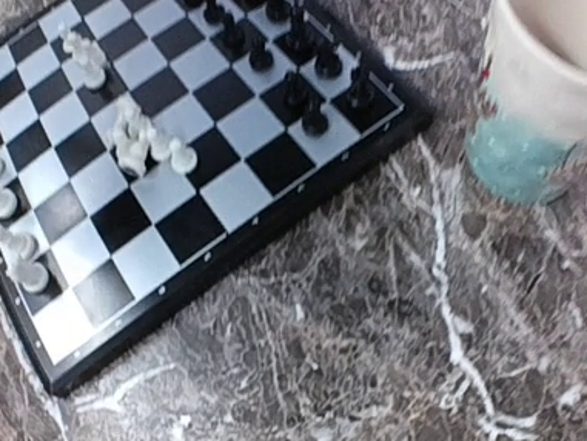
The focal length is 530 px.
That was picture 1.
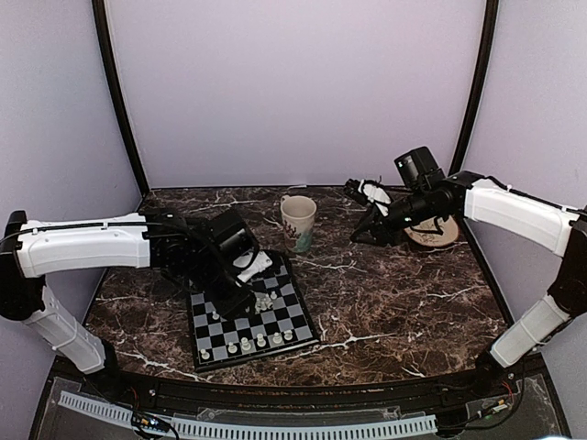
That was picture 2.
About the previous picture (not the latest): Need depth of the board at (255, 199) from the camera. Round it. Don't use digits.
Thirty centimetres.

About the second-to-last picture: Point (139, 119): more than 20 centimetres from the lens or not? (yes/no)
Yes.

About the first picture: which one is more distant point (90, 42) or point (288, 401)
Point (90, 42).

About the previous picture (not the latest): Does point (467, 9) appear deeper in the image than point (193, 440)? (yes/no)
Yes.

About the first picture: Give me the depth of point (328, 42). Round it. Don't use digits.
Thirty-one centimetres.

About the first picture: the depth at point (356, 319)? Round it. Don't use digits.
Twenty-eight centimetres.

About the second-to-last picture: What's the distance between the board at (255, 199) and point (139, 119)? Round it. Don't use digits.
Nine centimetres.

